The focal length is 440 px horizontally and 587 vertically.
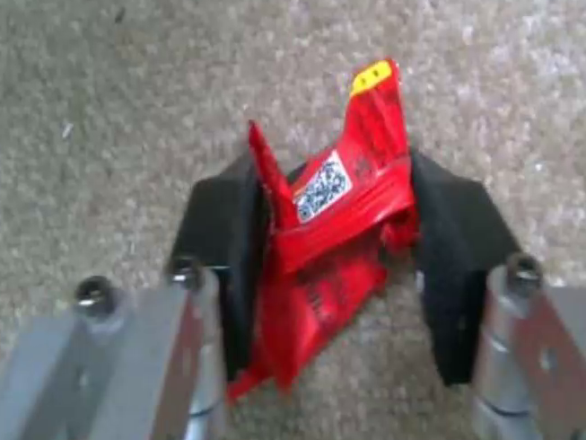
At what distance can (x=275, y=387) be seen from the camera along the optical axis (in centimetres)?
12.0

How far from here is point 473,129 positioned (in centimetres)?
12.9

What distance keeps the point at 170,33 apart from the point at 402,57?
0.07m

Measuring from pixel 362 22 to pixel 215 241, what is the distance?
0.07 meters

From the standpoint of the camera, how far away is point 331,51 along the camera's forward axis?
13.2cm

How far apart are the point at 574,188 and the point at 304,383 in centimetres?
8.9

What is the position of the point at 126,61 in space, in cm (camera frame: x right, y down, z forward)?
(-5.2, -3.7, 13.3)

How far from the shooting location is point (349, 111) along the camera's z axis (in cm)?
12.3

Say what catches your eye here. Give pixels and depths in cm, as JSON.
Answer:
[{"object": "carpet", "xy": [40, 38], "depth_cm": 13.5}, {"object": "crumpled red wrapper", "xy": [327, 218], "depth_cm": 11.3}]

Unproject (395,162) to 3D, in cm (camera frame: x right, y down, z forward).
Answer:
(2.7, -1.1, 11.5)

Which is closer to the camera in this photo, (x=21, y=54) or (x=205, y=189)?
(x=205, y=189)

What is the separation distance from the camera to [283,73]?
0.13m

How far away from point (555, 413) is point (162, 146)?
108mm

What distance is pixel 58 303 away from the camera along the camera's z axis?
0.12 m

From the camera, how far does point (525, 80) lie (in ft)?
0.43

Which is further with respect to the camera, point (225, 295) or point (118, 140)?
point (118, 140)

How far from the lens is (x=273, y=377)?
0.390 feet
